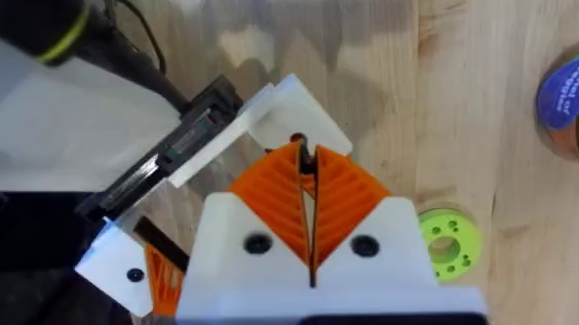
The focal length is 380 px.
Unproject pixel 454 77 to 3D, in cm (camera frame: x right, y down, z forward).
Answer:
(16.5, -8.5, 36.7)

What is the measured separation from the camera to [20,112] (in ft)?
0.38

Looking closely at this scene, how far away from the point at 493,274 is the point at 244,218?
42.3 cm

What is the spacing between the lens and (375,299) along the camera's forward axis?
115 millimetres

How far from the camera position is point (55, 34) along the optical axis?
0.09m

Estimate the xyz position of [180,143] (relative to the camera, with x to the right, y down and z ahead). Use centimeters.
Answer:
(-5.5, -1.0, 18.9)

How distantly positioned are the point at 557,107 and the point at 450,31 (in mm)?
119

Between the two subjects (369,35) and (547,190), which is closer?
(369,35)

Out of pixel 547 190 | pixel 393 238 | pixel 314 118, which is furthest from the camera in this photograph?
pixel 547 190

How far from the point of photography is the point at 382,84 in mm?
371

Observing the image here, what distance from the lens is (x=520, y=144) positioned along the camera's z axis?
15.46 inches

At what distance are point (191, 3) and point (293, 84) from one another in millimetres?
205

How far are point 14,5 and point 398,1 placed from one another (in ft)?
1.08

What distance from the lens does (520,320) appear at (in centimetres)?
48.3

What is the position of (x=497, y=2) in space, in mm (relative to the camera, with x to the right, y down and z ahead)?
(195, -150, 340)

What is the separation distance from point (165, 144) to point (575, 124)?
32.9 cm

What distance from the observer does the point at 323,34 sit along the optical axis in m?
0.35

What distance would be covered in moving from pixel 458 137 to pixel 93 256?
13.64 inches

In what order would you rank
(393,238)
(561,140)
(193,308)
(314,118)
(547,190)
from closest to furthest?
(193,308)
(393,238)
(314,118)
(561,140)
(547,190)

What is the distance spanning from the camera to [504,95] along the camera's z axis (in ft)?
1.22

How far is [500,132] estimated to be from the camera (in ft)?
1.27

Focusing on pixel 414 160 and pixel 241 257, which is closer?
pixel 241 257
